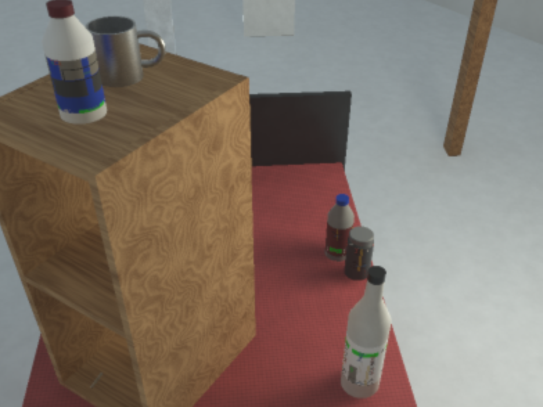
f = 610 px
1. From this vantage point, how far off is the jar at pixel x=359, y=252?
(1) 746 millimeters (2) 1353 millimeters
(2) 1353 millimeters
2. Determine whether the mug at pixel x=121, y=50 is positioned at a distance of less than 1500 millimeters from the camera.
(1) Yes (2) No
(1) Yes
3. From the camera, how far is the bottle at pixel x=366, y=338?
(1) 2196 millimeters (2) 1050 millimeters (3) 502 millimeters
(2) 1050 millimeters
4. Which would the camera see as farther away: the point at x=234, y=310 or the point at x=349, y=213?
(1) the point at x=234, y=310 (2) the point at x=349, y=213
(2) the point at x=349, y=213
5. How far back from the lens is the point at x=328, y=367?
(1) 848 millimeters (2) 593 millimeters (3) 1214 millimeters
(3) 1214 millimeters
